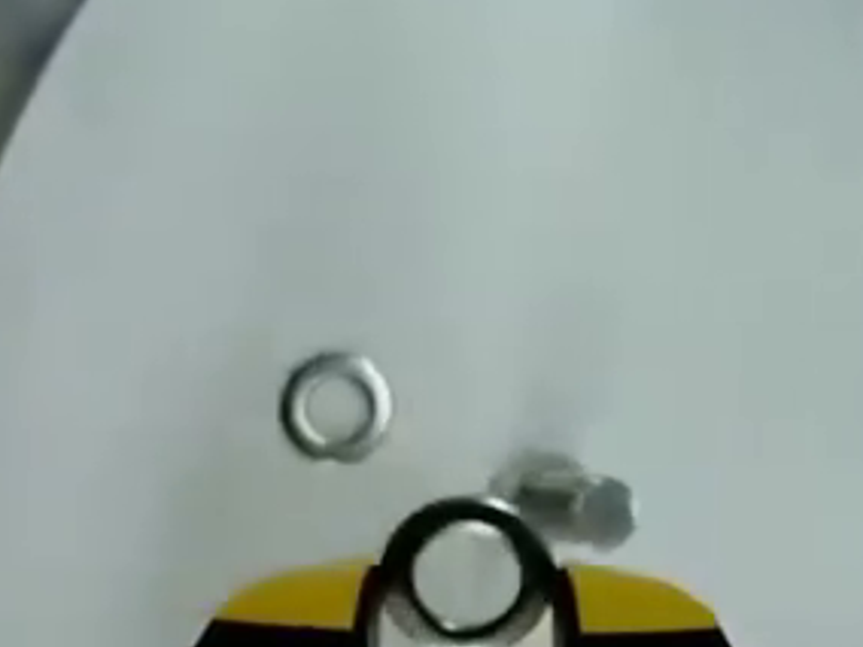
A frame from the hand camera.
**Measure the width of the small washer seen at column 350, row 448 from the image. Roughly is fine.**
The estimated width of the small washer seen at column 350, row 448 is 4 centimetres.

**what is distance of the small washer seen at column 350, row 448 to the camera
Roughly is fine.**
The estimated depth of the small washer seen at column 350, row 448 from the camera is 20 centimetres.

